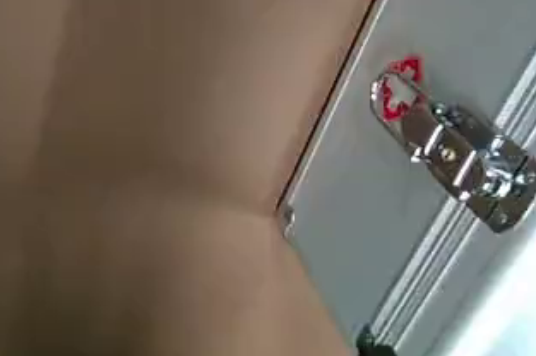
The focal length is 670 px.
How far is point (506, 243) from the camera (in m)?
0.254
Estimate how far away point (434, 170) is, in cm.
28.3
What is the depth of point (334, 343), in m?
0.514
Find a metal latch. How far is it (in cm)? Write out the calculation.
Location: (459, 144)
Endpoints: (430, 171), (478, 115)
Size in pixels = √((478 − 430)² + (171 − 115)²) = 74 px
True size ≈ 3.0 cm
Distance = focal length × true size / size in pixels = 670 × 3.0 / 74 = 27.2 cm
